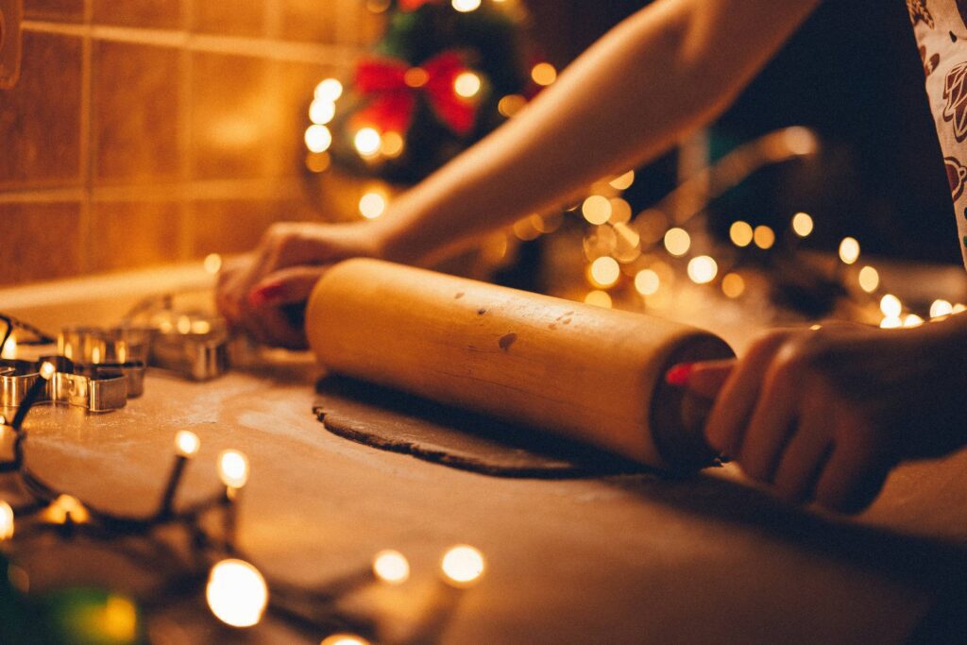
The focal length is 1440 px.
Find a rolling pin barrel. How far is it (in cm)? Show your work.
Position in the image: (517, 358)
Opposite edges: (309, 303), (703, 407)
Apparent size = √((703 - 309)² + (407 - 303)²) = 407 px
True size ≈ 22.3 cm
Distance from the camera = focal length · true size / apparent size = 1440 · 22.3 / 407 = 78.9 cm
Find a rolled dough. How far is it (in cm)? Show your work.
Position in the image: (455, 434)
Opposite edges: (316, 402), (647, 469)
Apparent size = √((647 - 316)² + (469 - 402)²) = 338 px
True size ≈ 18.6 cm
Distance from the camera = focal length · true size / apparent size = 1440 · 18.6 / 338 = 79.2 cm
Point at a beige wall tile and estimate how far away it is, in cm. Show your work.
Position in the image: (135, 113)
Opposite edges: (133, 44), (137, 183)
Apparent size = √((137 - 133)² + (183 - 44)²) = 139 px
True size ≈ 10.5 cm
Distance from the camera = focal length · true size / apparent size = 1440 · 10.5 / 139 = 108.8 cm
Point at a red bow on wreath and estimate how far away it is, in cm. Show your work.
Position in the image: (406, 88)
Opposite edges: (356, 87), (476, 102)
Apparent size = √((476 - 356)² + (102 - 87)²) = 121 px
True size ≈ 9.9 cm
Distance from the camera = focal length · true size / apparent size = 1440 · 9.9 / 121 = 117.8 cm
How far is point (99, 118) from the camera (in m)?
1.05
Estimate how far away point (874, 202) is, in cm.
153.4
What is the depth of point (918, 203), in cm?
155.0
